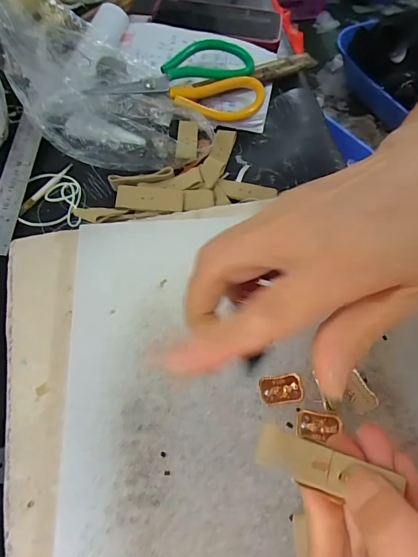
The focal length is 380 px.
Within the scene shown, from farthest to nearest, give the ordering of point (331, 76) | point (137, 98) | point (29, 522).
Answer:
point (331, 76)
point (137, 98)
point (29, 522)

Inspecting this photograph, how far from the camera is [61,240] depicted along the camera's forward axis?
0.321 metres

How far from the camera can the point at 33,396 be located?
10.34 inches

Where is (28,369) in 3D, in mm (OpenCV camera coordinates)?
(-128, 64, 271)

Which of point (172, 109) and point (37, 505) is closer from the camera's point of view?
point (37, 505)

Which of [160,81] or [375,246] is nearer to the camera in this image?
[375,246]

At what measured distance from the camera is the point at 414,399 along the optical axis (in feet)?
0.808

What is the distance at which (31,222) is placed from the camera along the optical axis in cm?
35.3

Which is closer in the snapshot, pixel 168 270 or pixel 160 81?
pixel 168 270

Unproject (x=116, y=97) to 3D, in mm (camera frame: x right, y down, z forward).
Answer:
(-92, -180, 381)

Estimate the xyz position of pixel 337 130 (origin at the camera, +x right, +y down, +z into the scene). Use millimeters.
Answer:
(417, -478, 1238)

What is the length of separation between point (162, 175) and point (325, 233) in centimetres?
24.7

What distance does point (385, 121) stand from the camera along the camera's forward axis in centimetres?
161.4

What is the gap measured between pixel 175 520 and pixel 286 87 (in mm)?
445

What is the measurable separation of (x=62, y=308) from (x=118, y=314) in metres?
0.056

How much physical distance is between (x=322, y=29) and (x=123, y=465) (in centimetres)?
230.9

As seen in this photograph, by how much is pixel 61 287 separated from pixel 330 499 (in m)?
0.239

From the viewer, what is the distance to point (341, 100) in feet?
5.353

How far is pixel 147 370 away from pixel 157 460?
0.054 meters

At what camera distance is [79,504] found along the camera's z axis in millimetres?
216

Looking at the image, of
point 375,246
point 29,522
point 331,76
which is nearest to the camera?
point 375,246

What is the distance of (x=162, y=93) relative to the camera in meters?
0.396

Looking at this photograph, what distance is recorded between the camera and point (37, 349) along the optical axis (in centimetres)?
27.9
